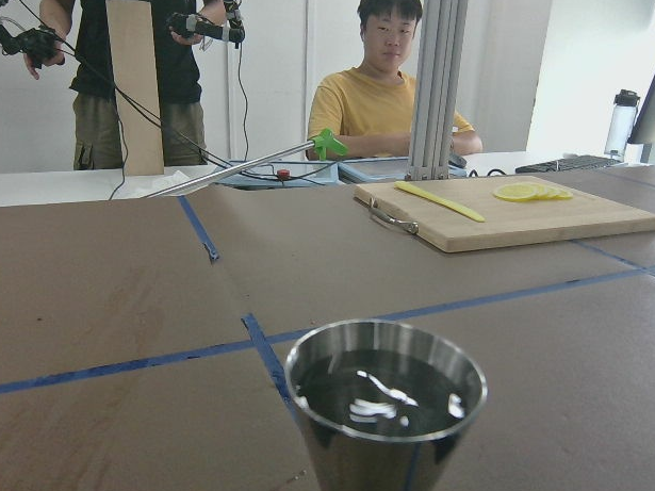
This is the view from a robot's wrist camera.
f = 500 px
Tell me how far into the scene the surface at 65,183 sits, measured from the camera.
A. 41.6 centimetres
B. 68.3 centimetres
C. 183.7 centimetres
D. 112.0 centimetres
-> D
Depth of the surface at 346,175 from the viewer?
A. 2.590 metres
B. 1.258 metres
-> B
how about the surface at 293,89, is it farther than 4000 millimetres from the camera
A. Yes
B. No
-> B
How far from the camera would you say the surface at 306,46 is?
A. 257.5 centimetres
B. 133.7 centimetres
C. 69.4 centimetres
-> A
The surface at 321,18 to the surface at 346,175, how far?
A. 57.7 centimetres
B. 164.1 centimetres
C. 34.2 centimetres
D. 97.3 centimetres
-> B
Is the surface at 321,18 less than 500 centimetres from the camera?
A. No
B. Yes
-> B
